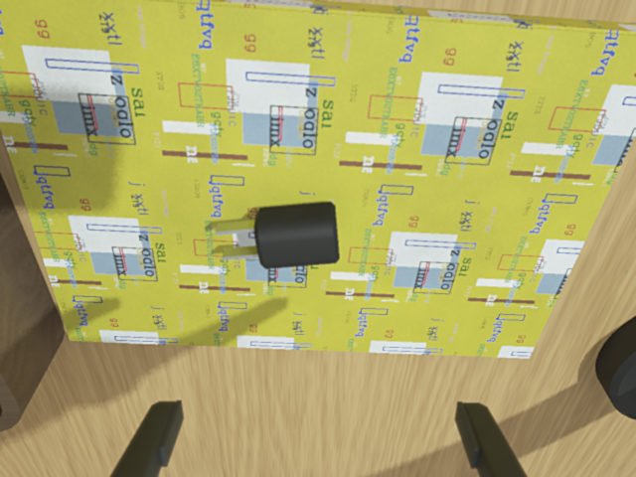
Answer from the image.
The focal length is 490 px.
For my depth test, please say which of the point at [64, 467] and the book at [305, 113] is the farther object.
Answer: The point at [64, 467].
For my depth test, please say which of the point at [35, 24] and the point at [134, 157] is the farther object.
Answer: The point at [134, 157].
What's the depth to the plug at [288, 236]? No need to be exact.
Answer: 187 millimeters.
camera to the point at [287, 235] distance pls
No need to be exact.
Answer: 187 millimeters.
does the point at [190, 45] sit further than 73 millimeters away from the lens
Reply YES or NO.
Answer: YES.
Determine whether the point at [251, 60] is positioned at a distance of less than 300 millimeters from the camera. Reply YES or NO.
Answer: YES.
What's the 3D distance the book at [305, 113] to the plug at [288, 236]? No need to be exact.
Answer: 46 millimeters.
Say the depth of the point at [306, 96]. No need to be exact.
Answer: 176 millimeters.
